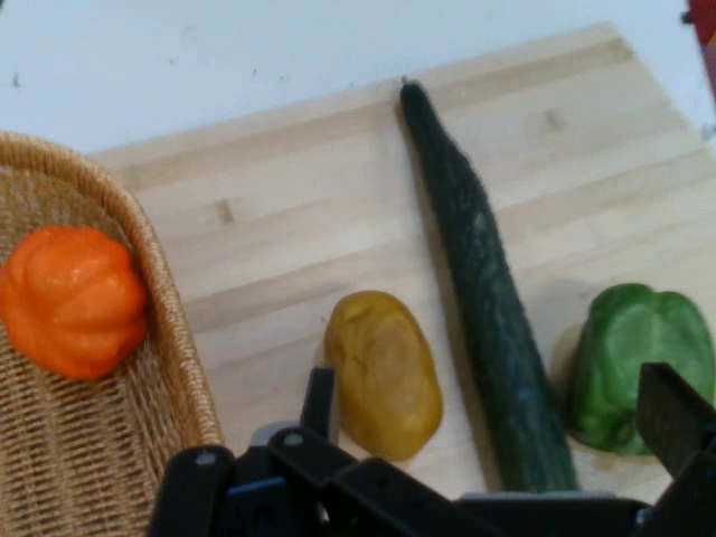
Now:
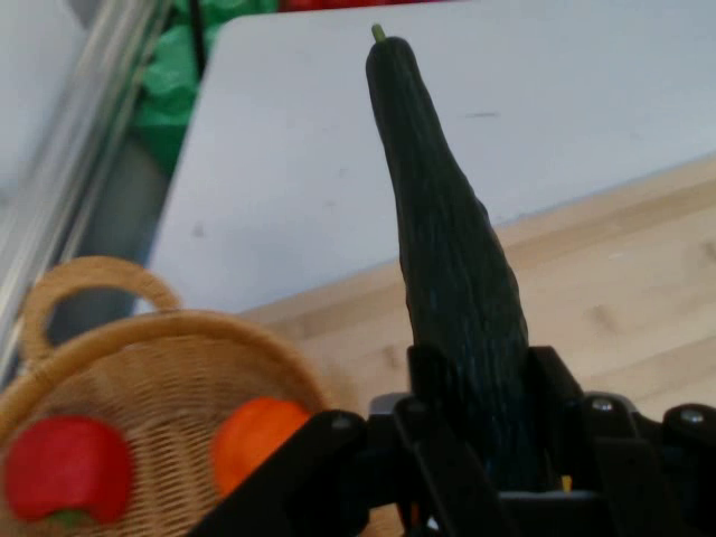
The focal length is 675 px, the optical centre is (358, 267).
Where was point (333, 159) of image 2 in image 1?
[175, 17]
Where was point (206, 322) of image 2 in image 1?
[0, 147]
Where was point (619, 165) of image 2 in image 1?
[472, 42]
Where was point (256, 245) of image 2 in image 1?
[79, 99]
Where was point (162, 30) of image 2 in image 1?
out of view
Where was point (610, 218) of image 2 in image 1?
[459, 86]
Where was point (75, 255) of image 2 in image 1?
out of view
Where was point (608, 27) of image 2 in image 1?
out of view
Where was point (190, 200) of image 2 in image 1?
[5, 50]
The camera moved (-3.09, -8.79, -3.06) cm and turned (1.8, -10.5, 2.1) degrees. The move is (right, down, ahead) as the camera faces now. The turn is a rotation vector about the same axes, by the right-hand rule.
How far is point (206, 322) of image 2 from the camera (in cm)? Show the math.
Match in image 1: (0, 147)
Lens distortion: small
Corrected for the turn = (0, 147) rotated by (-1.8, 10.5, -2.1) degrees = (144, 187)
Parallax in y = 187 − 322 = -135 px
Pixels from centre = 187 − 267 = -80 px
Depth = (focal length × move down − pixels from centre × move ahead) / parallax = (675 × (-8.79) − (-80) × (-3.06)) / (-135) = (-5933.25 − 244.8) / (-135) = -6178.05 / (-135) = 45.8 cm
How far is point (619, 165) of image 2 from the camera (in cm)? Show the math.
Match in image 1: (472, 42)
Lens distortion: small
Corrected for the turn = (472, 42) rotated by (-1.8, 10.5, -2.1) degrees = (594, 49)
Parallax in y = 49 − 165 = -116 px
Pixels from centre = 49 − 267 = -218 px
Depth = (focal length × move down − pixels from centre × move ahead) / parallax = (675 × (-8.79) − (-218) × (-3.06)) / (-116) = (-5933.25 − 667.08) / (-116) = -6600.33 / (-116) = 56.9 cm
